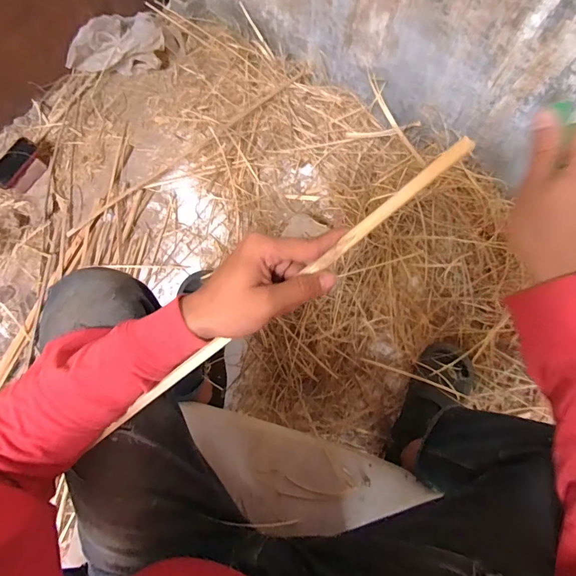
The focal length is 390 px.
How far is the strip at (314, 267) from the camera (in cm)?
34.1
